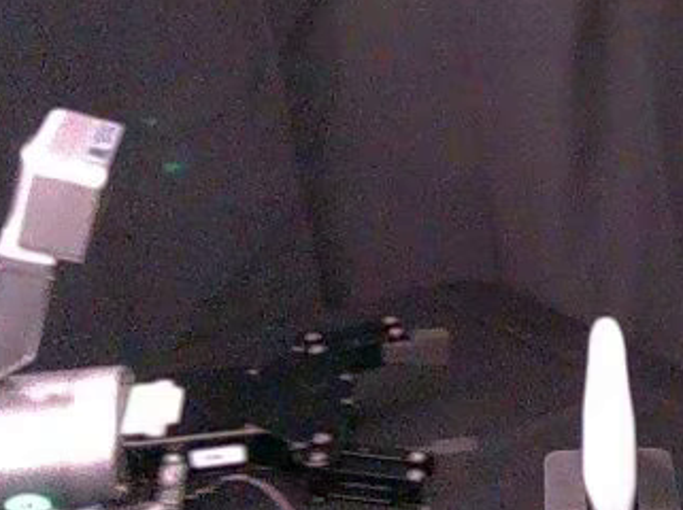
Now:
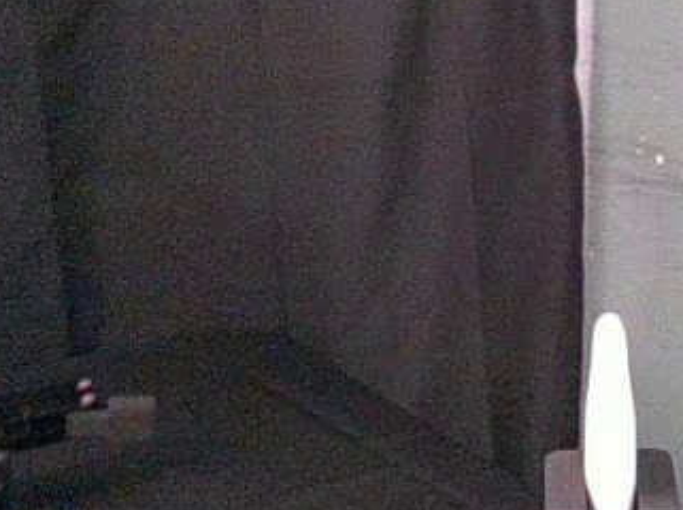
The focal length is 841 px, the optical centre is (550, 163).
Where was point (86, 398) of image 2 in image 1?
[394, 331]
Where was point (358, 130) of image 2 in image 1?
[551, 91]
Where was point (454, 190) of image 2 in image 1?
[643, 139]
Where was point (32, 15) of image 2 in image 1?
[271, 16]
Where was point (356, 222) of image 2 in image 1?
[556, 176]
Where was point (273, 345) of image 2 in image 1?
[495, 292]
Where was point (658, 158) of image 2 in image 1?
out of view
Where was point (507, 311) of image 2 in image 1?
out of view
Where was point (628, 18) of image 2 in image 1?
out of view
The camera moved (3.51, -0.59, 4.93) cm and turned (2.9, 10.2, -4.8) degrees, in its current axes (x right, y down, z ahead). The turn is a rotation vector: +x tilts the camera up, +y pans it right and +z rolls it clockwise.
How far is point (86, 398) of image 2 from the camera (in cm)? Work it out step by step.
Match in image 1: (394, 331)
Lens distortion: small
With the camera's turn undone = (394, 331) rotated by (-2.9, -10.2, 4.8) degrees = (213, 365)
Shift in x = 213 − 86 = 127 px
Pixels from centre = 213 − 550 = -337 px
Depth = (focal length × move right − pixels from centre × move ahead) ÷ shift = (841 × 3.51 − (-337) × 4.93) ÷ 127 = (2951.91 − (-1661.41)) ÷ 127 = 4613.32 ÷ 127 = 36.3 cm
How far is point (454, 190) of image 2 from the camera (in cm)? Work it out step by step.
Match in image 1: (643, 139)
Lens distortion: small
With the camera's turn undone = (643, 139) rotated by (-2.9, -10.2, 4.8) degrees = (493, 183)
Shift in x = 493 − 454 = 39 px
Pixels from centre = 493 − 550 = -57 px
Depth = (focal length × move right − pixels from centre × move ahead) ÷ shift = (841 × 3.51 − (-57) × 4.93) ÷ 39 = (2951.91 − (-281.01)) ÷ 39 = 3232.92 ÷ 39 = 82.9 cm
